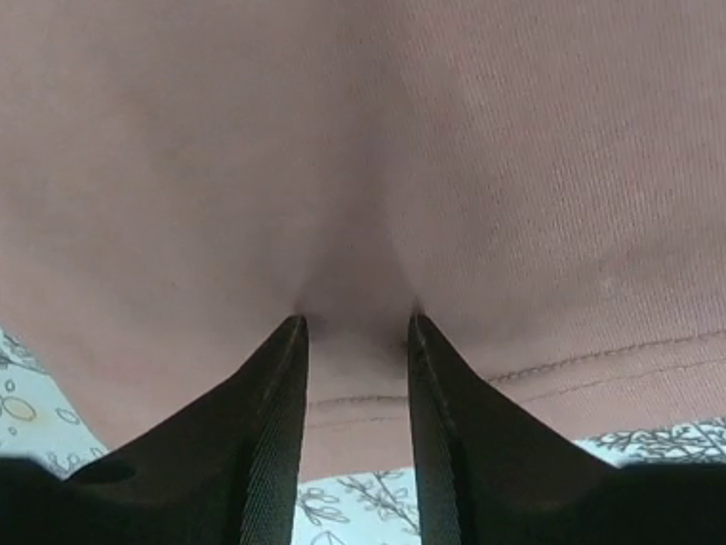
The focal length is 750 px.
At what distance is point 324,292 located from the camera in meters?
0.149

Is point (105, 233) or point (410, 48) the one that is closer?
point (410, 48)

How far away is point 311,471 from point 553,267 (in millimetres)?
88

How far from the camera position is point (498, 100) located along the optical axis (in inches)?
4.56

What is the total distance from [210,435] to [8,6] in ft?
0.264

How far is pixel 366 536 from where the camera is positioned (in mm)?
209

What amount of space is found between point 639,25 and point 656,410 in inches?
3.29

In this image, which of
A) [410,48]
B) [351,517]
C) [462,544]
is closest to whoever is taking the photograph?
[462,544]

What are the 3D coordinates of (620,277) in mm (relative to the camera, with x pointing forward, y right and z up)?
(135, 46, -1)

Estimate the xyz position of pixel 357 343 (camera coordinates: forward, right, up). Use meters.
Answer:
(0.157, -0.001, -0.015)

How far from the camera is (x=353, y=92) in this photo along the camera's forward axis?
0.392 ft

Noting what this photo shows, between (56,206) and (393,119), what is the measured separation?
7.1 centimetres

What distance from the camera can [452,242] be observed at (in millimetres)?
135

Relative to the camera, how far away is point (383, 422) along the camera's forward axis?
0.172 meters

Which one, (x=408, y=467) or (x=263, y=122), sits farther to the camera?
(x=408, y=467)

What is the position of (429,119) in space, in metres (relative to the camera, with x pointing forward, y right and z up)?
(0.120, 0.011, 0.025)

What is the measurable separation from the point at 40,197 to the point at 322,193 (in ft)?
0.186

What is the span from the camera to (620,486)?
3.6 centimetres

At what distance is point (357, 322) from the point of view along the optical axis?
6.01 inches

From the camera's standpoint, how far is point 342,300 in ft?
0.491

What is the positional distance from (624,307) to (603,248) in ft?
0.049

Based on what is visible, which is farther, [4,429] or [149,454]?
[4,429]

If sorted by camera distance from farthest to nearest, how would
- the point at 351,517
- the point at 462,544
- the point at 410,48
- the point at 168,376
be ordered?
the point at 351,517
the point at 168,376
the point at 410,48
the point at 462,544
